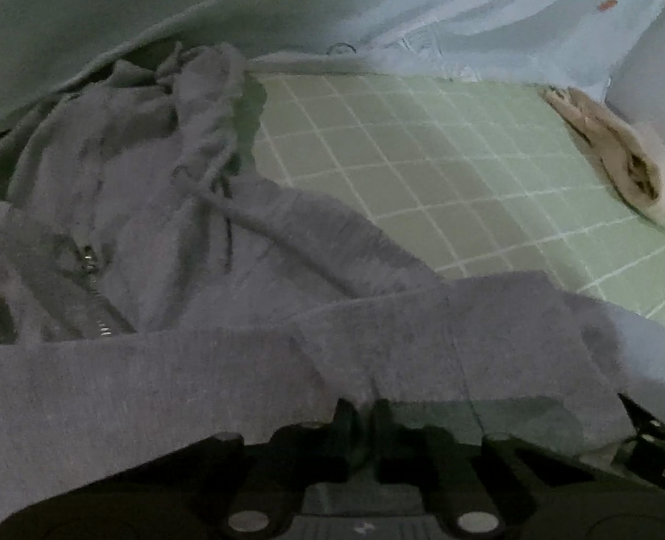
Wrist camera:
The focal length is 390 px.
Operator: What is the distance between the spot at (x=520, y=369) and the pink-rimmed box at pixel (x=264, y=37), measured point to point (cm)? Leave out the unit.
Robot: not in this picture
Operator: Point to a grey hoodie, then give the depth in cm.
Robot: (x=166, y=271), 16.6 centimetres
